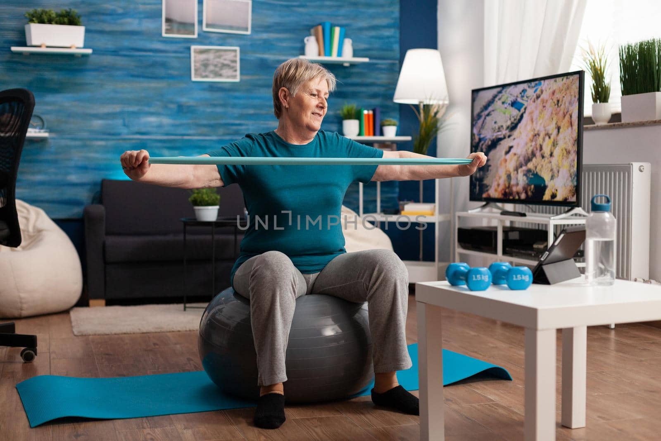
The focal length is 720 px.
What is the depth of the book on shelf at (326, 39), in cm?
523.0
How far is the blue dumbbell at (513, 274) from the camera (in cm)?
167.3
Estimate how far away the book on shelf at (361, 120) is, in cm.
528.1
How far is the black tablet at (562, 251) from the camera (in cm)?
182.0
